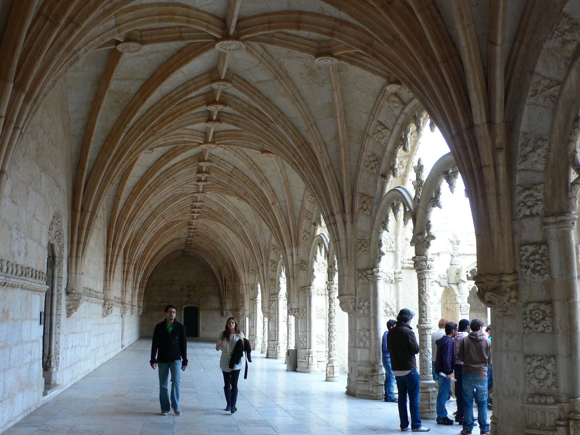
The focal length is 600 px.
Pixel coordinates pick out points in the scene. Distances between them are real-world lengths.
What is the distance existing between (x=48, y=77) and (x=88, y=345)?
8.16 m

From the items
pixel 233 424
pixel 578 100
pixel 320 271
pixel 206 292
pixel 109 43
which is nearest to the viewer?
pixel 578 100

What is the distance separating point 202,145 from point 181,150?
107 centimetres

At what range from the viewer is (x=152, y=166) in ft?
53.6

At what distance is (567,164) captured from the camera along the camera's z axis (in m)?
5.83

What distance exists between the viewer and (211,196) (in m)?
22.1

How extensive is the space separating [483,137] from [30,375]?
6.47 meters

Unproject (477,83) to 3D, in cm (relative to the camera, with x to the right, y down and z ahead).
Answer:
(197, -141, 635)

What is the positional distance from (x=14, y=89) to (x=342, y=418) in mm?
5596

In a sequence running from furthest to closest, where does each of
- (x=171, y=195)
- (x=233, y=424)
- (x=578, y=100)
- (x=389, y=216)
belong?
1. (x=171, y=195)
2. (x=389, y=216)
3. (x=233, y=424)
4. (x=578, y=100)

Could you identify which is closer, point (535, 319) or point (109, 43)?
point (535, 319)

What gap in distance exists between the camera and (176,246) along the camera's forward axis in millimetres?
34679

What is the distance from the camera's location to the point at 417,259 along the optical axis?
349 inches

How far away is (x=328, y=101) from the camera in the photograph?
10725 millimetres

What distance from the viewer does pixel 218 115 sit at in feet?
43.3

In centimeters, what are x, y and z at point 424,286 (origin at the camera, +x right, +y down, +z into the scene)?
(198, 102, 886)

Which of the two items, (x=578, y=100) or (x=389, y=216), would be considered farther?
(x=389, y=216)

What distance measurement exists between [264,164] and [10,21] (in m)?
10.0

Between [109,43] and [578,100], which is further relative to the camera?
[109,43]

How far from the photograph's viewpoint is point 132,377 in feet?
42.4

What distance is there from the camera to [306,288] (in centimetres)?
1579

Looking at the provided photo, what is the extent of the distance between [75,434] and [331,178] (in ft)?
21.0

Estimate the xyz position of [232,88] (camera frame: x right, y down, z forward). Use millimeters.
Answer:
(-1146, -2570, 12024)
